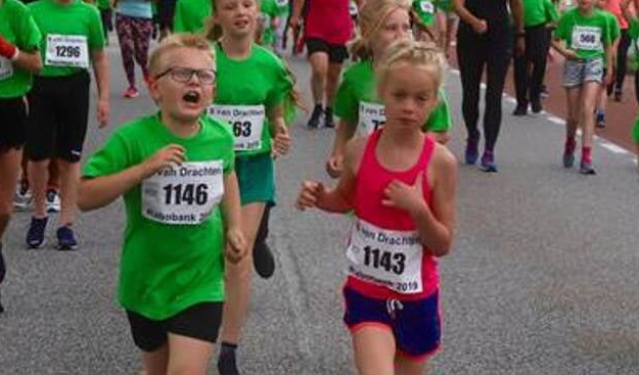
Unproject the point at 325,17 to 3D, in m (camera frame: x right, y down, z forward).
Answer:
(0.06, -1.65, 19.31)

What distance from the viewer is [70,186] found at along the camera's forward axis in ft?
39.1

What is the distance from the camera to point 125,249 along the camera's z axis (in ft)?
20.6

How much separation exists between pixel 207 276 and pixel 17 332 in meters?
3.29

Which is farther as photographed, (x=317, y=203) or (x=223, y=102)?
(x=223, y=102)

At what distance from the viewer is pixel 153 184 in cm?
619

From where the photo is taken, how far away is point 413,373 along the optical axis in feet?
19.9

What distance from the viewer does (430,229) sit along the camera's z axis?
19.3 ft

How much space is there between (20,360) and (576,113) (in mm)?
8823

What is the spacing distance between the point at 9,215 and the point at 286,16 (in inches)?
915

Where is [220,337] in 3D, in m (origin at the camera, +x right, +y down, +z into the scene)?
(-0.43, 0.65, 8.56)

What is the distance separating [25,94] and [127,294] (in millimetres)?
4308

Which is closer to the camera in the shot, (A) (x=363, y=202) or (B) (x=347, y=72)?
(A) (x=363, y=202)

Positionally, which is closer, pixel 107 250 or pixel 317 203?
pixel 317 203

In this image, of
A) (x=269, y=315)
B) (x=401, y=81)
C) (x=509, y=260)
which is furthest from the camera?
(x=509, y=260)

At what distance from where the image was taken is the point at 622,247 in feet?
40.6

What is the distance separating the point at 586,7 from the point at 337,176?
35.0 feet

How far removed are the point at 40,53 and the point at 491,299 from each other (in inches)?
110

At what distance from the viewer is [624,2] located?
21.5 m

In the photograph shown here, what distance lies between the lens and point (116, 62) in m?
31.0

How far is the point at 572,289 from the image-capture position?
35.2ft

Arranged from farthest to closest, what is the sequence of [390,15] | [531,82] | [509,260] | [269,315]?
[531,82], [509,260], [269,315], [390,15]

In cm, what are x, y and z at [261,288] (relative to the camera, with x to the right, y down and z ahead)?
(-31, 54, 1063)
